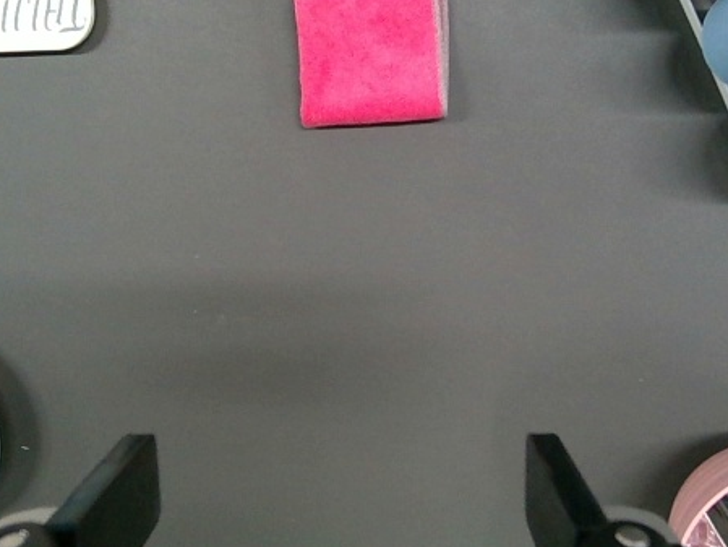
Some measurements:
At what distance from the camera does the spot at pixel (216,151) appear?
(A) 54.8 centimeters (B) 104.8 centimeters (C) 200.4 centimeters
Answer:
A
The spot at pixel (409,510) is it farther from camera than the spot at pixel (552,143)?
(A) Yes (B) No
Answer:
A
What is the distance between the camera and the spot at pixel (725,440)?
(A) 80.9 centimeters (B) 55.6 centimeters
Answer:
B
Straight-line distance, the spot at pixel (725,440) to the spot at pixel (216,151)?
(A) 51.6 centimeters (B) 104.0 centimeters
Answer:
A
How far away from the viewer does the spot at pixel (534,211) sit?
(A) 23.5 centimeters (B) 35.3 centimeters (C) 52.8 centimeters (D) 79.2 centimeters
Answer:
C
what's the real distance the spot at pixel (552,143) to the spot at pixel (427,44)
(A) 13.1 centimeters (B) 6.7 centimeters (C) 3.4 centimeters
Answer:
A
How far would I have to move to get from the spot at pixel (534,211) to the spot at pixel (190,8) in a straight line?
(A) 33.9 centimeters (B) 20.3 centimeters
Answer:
A
